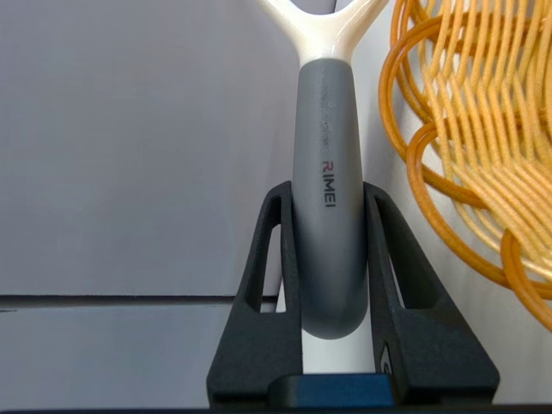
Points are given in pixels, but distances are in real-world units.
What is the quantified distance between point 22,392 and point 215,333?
2.64 inches

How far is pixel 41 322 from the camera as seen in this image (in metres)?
0.12

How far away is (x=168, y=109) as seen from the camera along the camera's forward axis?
0.14 meters

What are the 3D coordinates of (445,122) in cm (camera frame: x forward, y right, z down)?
(9.2, 4.3, -2.1)

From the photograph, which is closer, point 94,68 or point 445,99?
point 445,99

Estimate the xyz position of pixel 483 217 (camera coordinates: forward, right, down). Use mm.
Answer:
(82, 48, 2)

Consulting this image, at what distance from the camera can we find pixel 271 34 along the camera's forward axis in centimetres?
16.6

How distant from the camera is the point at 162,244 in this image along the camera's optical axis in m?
0.14

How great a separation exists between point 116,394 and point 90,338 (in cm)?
2.5

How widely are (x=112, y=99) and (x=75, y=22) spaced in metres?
0.03

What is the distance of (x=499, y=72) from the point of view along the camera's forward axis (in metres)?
0.10

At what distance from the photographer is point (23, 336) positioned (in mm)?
121

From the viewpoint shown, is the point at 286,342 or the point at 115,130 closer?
the point at 286,342

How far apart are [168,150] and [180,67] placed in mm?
31

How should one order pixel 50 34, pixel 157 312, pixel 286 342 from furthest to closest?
pixel 157 312 > pixel 50 34 > pixel 286 342

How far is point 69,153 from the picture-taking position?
12.4cm

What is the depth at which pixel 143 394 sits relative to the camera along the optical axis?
14.5 cm

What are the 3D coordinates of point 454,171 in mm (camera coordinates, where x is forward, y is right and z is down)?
(86, 43, -8)

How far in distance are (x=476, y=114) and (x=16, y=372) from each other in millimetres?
157

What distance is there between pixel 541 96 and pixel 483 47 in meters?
0.02

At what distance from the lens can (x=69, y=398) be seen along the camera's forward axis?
13.0 centimetres

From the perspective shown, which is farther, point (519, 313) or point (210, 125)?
point (210, 125)

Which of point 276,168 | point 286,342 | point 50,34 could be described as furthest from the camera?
point 276,168
